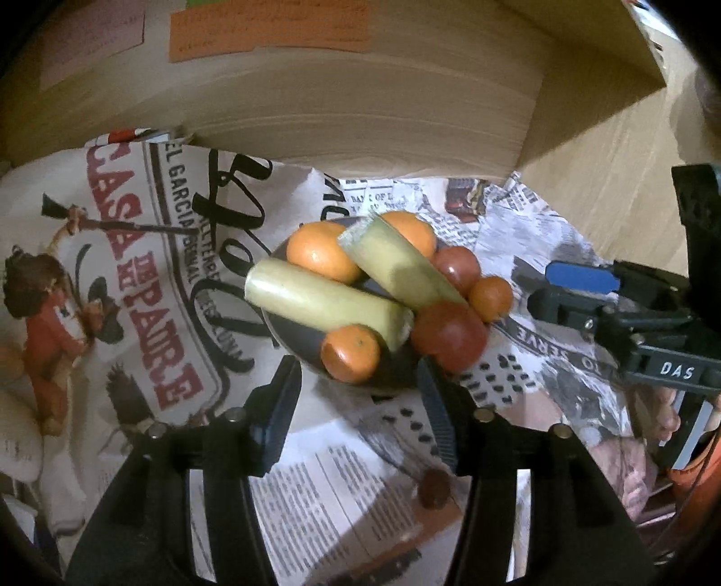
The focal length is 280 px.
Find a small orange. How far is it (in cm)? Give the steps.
Pixel: (349, 349)
Edges: (321, 354), (380, 354)
Apparent span = 380 − 321 = 59 px
Real span ≈ 3.4 cm
Depth = focal length × real span ÷ apparent span = 280 × 3.4 ÷ 59 = 16.1 cm
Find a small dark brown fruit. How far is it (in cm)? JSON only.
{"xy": [434, 489], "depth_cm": 13.3}
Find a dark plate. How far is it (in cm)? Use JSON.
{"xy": [396, 369], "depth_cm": 17.9}
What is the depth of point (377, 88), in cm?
25.9
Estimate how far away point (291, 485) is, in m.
0.129
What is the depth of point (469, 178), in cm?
40.4
